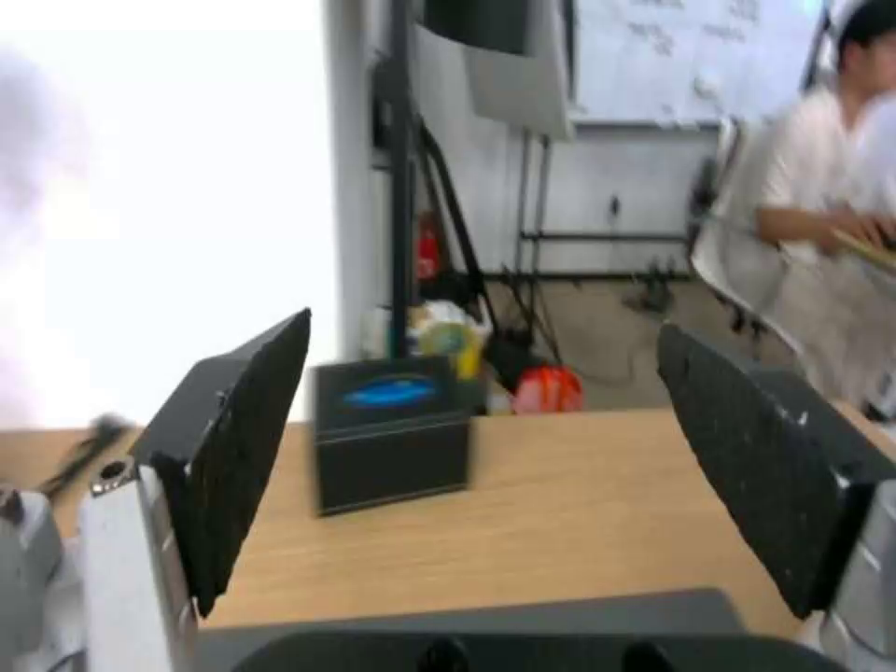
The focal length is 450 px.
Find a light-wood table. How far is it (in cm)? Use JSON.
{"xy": [580, 522], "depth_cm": 58.3}
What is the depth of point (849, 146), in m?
1.66
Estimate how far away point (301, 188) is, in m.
0.59
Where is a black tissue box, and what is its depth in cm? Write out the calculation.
Pixel: (391, 430)
Endpoints: (312, 439), (470, 427)
Span in the image = sqrt((470 - 312)^2 + (439 - 427)^2) = 158 px
Actual span: about 19.3 cm
Depth = focal length * actual span / span in the image = 450 * 19.3 / 158 = 55.0 cm
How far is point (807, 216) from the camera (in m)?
1.63
